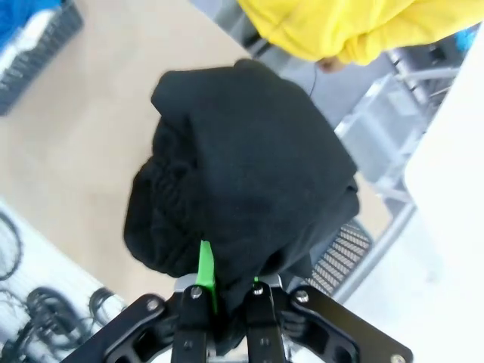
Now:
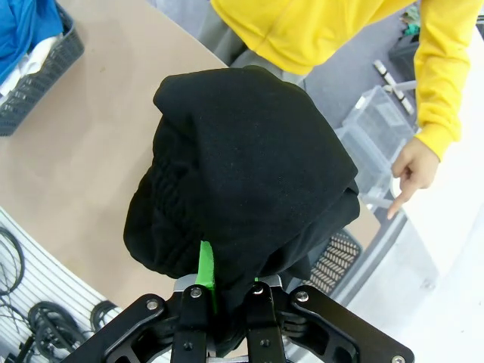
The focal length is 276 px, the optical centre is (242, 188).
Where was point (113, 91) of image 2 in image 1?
[114, 68]
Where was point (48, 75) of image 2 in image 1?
[46, 51]
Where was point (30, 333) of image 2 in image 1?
[29, 319]
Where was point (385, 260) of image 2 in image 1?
[390, 251]
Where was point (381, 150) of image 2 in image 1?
[391, 139]
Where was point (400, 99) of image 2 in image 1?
[411, 89]
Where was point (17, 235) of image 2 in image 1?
[15, 220]
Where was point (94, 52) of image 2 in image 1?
[96, 28]
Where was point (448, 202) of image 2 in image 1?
[460, 196]
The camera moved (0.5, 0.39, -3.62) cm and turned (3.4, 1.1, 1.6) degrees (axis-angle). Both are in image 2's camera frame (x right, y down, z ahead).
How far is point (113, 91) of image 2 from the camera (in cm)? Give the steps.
Same point in image 1: (114, 68)
Lens distortion: too large to triangulate
Depth ≈ 52.1 cm
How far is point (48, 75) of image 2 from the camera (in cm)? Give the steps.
Same point in image 1: (46, 51)
Lens distortion: too large to triangulate
Depth ≈ 43.2 cm
